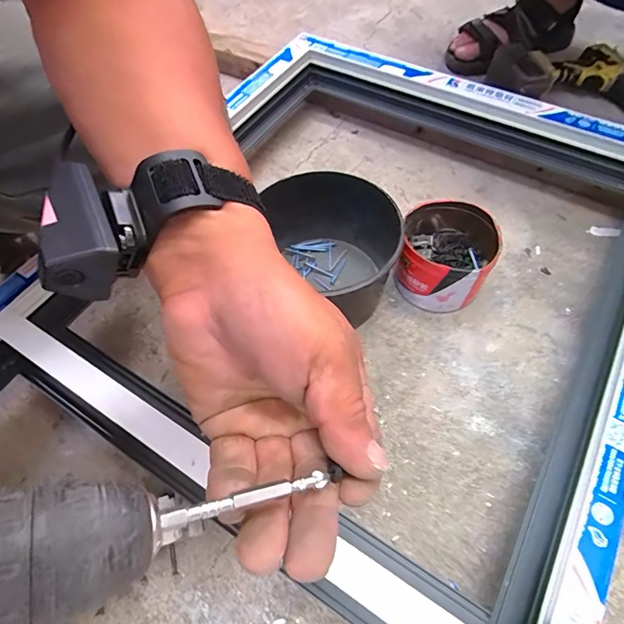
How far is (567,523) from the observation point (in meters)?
0.312

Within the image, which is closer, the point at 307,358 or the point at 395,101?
the point at 307,358

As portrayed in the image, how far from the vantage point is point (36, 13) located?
9.71 inches

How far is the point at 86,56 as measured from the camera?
221 mm

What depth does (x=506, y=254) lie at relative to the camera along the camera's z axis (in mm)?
560

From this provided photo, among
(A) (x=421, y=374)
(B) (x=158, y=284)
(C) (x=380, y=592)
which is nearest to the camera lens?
(B) (x=158, y=284)

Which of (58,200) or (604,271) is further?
(604,271)

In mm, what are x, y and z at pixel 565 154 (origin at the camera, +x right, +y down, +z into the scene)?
(345, -214, 561)

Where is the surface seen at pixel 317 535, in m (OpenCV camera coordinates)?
(0.002, 0.083, 0.154)

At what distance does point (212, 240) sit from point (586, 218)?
58.3 cm

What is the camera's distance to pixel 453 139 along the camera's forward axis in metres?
0.643

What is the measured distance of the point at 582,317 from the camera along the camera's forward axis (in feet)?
1.636

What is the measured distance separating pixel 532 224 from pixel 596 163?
0.104m

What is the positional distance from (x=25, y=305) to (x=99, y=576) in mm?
408

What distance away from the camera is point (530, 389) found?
0.461 m

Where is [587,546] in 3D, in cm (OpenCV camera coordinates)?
(20.1, 17.1, 30.1)

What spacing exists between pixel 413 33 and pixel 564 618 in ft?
3.409

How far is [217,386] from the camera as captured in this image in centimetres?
19.2

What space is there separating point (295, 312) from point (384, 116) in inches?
25.16

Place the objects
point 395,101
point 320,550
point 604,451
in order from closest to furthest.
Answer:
point 320,550 → point 604,451 → point 395,101

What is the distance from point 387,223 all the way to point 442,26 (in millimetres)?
661

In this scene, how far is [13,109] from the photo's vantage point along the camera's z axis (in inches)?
11.80

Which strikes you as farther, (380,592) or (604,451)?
(604,451)
